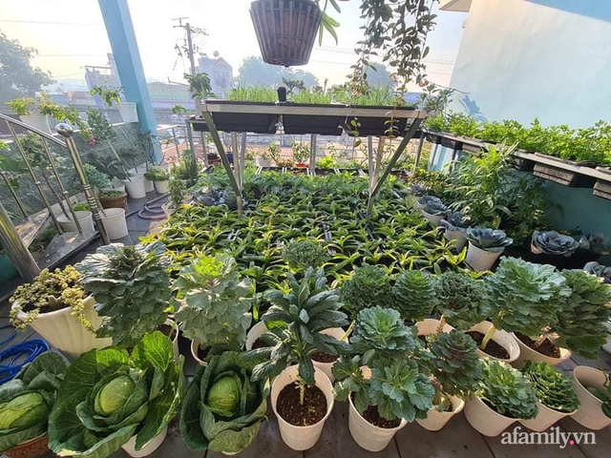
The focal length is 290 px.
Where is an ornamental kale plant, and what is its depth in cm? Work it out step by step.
Position in the image: (128, 289)
Endpoints: (121, 243), (134, 343)
Apparent span = √((134 − 121)² + (343 − 243)²) = 101 px
Physical span ≈ 35.5 cm
Depth = focal length × physical span ÷ apparent span = 290 × 35.5 ÷ 101 = 101.9 cm
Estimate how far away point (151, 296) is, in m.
1.040
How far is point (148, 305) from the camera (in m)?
1.037
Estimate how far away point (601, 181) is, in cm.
141.6
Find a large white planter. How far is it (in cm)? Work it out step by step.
Position in the image: (69, 330)
Endpoints: (17, 317), (110, 339)
Apparent span = √((110 − 17)² + (339 − 317)²) = 96 px
Physical span ≈ 36.9 cm
Depth = focal length × physical span ÷ apparent span = 290 × 36.9 ÷ 96 = 111.5 cm
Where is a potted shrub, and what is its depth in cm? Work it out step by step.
Position in the image: (300, 347)
Endpoints: (296, 448), (309, 267)
Apparent span = √((309 − 296)² + (448 − 267)²) = 181 px
Physical span ≈ 58.5 cm
Depth = focal length × physical span ÷ apparent span = 290 × 58.5 ÷ 181 = 93.7 cm
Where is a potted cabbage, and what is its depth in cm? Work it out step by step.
Position in the image: (223, 405)
Endpoints: (206, 449), (243, 353)
Apparent span = √((243 − 206)² + (449 − 353)²) = 103 px
Physical span ≈ 32.5 cm
Depth = focal length × physical span ÷ apparent span = 290 × 32.5 ÷ 103 = 91.5 cm
